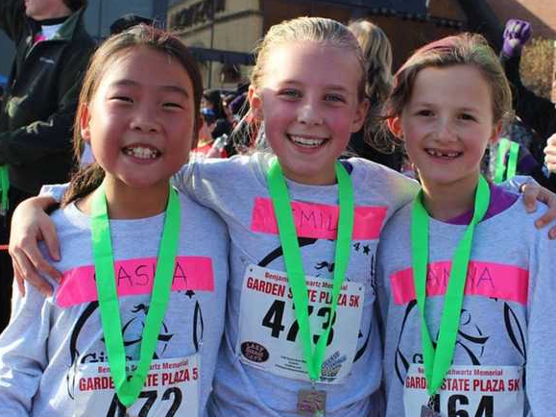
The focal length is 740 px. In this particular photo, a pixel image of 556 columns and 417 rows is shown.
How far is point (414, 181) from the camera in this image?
2.41m

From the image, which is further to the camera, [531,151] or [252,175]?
[531,151]

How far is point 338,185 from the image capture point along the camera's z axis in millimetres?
2174

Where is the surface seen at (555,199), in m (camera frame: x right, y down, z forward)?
(0.80, -0.03, 2.12)

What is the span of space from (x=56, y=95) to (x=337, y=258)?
2.27 meters

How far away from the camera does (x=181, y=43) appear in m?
2.17

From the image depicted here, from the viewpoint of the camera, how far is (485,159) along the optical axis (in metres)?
5.47

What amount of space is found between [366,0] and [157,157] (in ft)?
76.6

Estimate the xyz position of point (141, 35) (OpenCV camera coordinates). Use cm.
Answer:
(-39, -49, 211)

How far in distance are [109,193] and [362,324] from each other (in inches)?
32.2

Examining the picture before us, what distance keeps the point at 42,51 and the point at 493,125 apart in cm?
248

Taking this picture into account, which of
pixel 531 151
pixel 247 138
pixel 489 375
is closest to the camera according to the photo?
pixel 489 375

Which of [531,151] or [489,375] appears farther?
[531,151]

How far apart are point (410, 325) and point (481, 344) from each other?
0.21 meters

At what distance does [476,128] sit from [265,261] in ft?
2.36

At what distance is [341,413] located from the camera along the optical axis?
2.07m

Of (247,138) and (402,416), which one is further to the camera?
(247,138)

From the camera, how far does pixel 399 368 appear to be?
2.09 meters

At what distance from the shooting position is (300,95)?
6.93 ft

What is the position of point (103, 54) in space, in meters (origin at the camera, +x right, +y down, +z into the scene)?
(-0.50, -0.44, 2.13)

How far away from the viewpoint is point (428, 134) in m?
2.13

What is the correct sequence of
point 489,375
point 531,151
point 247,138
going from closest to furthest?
point 489,375 < point 247,138 < point 531,151

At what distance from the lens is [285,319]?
2074mm
